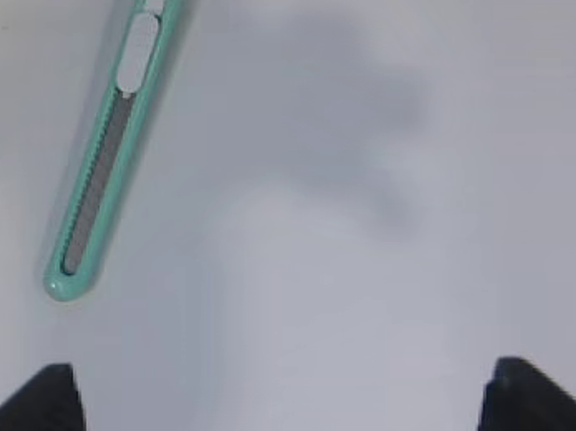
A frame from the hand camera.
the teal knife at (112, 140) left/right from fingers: left by 5.4cm
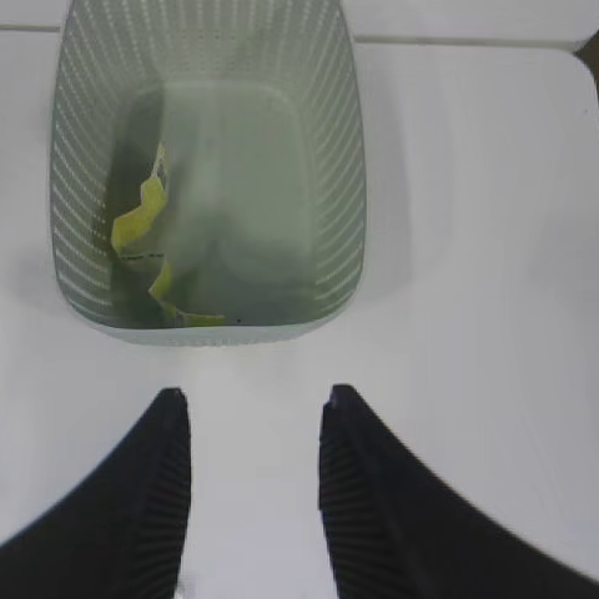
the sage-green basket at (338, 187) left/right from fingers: right by 5.4cm
